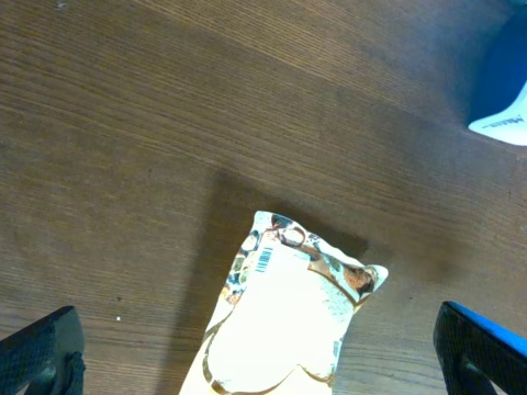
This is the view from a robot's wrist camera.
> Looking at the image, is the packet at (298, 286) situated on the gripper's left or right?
right
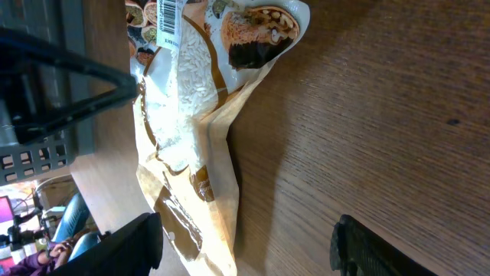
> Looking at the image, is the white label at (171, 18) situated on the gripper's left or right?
left
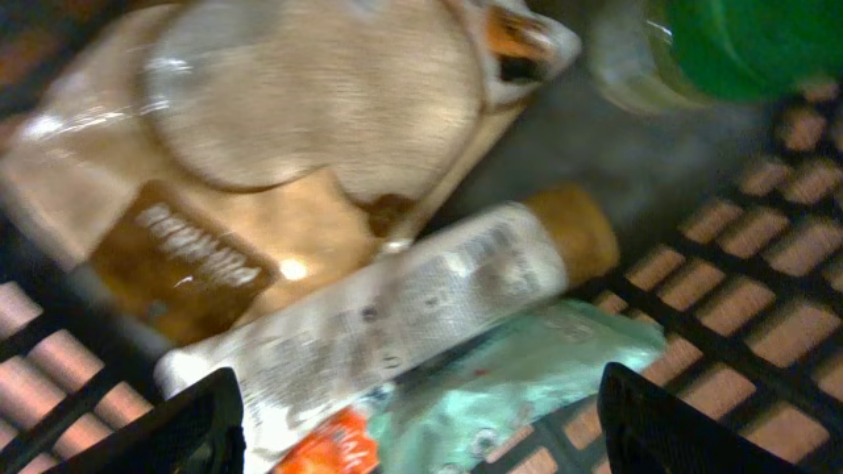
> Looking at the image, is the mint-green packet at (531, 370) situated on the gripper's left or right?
right
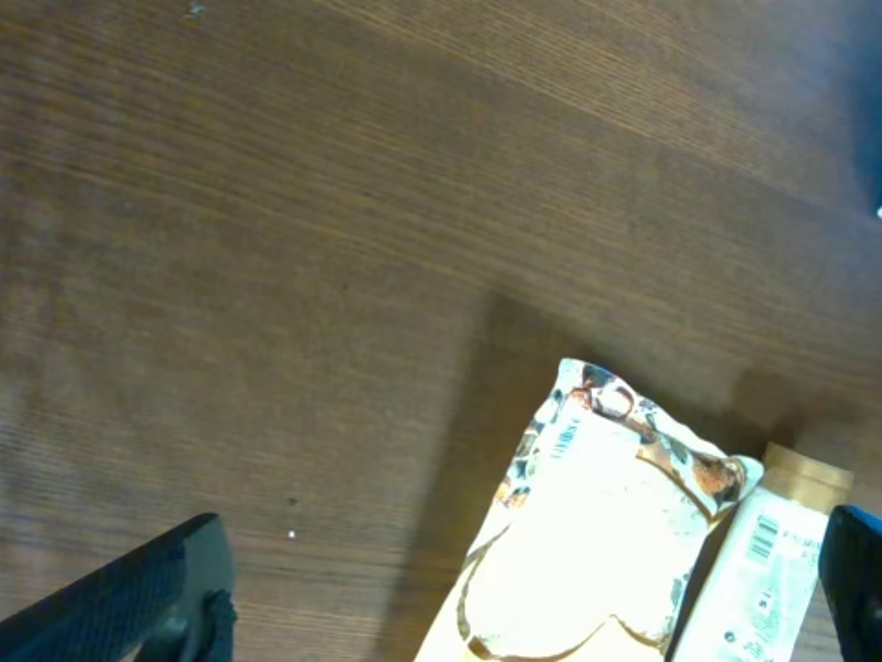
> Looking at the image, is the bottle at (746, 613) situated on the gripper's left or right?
right
